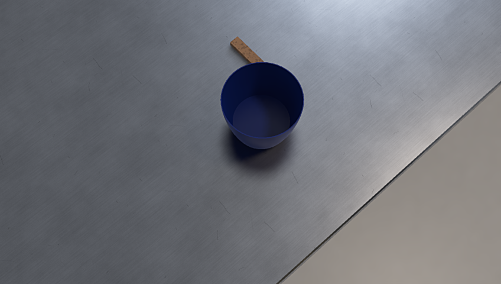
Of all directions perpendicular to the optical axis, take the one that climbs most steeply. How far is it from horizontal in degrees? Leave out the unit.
20
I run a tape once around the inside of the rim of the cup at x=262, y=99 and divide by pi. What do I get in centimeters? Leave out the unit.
9.0
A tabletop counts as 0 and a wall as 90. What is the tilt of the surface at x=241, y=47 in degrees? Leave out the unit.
1
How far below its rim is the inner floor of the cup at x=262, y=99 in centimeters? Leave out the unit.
6.3
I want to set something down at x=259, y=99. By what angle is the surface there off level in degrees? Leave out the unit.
0
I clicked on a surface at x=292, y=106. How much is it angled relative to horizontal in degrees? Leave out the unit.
77
